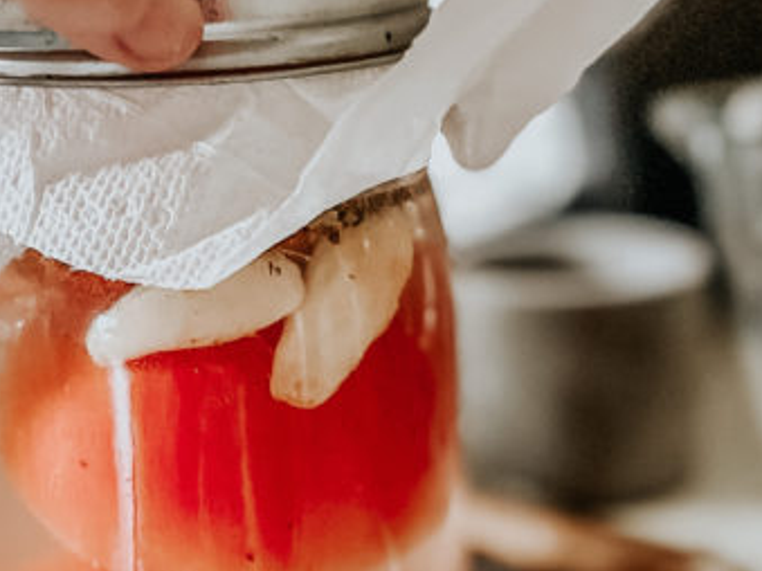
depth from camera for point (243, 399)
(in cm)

about 41.9 centimeters

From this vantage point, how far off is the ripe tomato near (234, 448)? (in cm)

about 42.0 centimeters

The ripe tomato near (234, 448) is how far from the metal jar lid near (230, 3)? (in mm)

about 72 millimeters

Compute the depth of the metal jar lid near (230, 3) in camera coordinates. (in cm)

about 40.6 centimeters

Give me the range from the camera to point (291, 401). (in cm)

about 42.0 centimeters

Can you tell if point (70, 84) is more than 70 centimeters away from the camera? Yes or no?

no

